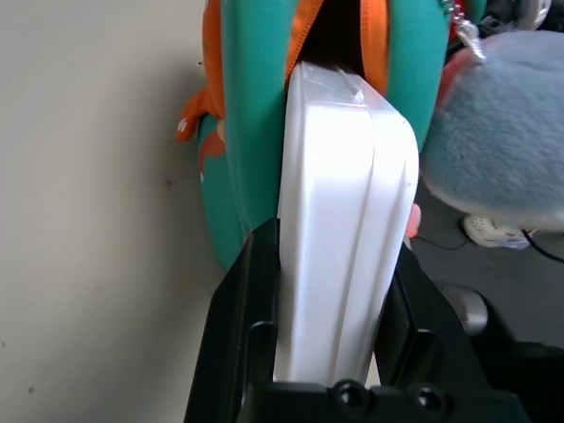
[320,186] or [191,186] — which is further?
[191,186]

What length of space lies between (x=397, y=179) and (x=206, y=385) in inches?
2.20

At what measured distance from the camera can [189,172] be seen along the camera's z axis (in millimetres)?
337

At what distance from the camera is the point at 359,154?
80mm

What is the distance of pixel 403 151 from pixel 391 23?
0.062m

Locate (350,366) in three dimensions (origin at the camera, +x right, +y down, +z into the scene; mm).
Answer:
(19, 42, 101)

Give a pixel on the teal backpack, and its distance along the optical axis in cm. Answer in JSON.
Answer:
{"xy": [254, 90], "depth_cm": 12.6}

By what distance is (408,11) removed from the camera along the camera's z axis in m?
0.119

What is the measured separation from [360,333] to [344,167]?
0.045 metres

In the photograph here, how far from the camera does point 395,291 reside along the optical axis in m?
0.094

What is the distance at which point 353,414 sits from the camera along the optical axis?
0.058 m

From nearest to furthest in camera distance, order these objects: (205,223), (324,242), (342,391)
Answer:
(342,391) → (324,242) → (205,223)

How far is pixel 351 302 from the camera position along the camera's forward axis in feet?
0.305

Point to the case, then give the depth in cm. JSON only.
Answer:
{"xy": [337, 204], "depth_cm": 8.3}

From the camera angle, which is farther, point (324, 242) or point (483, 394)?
point (324, 242)

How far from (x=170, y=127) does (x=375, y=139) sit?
30.9 centimetres

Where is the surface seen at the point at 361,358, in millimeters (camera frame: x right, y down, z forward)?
(21, 40, 100)

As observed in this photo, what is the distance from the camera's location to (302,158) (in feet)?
0.266

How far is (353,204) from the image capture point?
8.3cm
